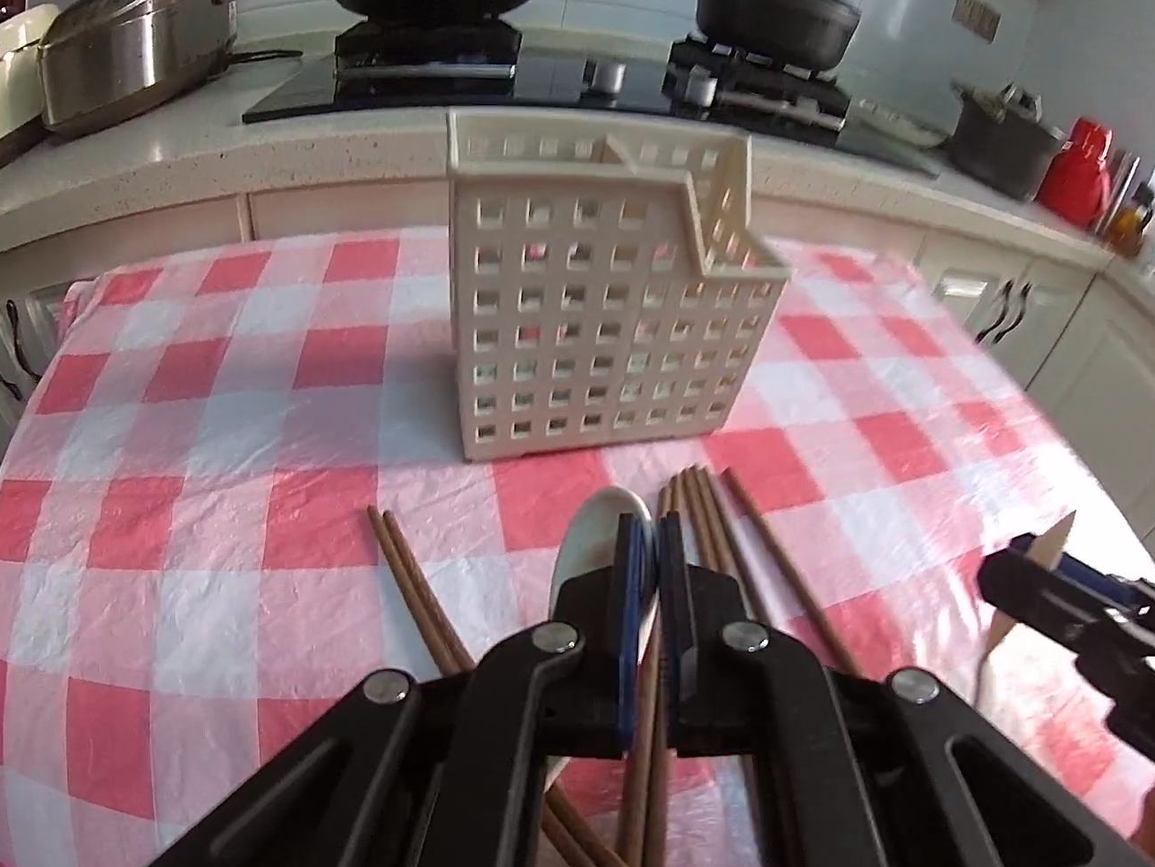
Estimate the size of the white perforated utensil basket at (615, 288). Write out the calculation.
Physical size ≈ 15.8 cm
Edges: (616, 118), (624, 441)
Size in the image = √((624 − 616)² + (441 − 118)²) = 323 px
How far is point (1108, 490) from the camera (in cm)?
83.0
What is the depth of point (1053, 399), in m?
0.97
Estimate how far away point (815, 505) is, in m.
0.28
